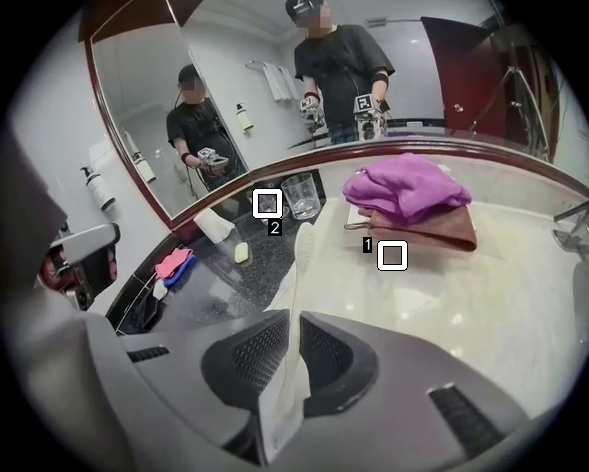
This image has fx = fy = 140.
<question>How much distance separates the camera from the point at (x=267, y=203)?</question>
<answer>~13.4in</answer>
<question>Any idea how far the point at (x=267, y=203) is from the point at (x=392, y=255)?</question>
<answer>~11.5in</answer>
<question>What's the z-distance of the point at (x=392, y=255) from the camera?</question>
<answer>~7.4in</answer>
